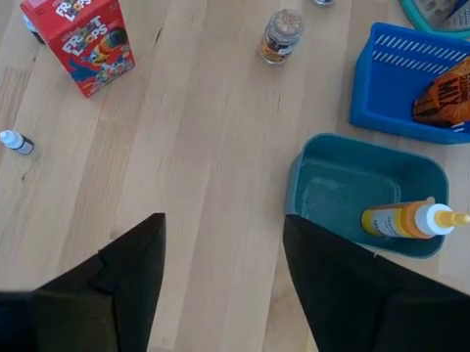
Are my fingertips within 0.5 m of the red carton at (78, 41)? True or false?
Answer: true
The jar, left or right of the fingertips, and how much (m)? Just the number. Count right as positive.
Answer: 0.079
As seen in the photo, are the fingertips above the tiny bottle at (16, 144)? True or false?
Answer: false
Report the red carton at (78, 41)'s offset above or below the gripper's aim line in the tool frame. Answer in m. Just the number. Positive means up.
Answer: 0.068
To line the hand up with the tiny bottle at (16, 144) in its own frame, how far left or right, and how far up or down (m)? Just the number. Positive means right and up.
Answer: [-0.203, -0.031]
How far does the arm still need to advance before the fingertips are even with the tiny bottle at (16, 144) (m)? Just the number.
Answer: 0.227
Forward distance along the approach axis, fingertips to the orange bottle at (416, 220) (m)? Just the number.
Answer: 0.157
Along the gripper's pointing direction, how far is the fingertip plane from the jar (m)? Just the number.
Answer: 0.286
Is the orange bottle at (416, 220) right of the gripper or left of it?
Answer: right
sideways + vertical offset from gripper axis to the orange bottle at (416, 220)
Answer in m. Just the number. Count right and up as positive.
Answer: [0.186, -0.083]
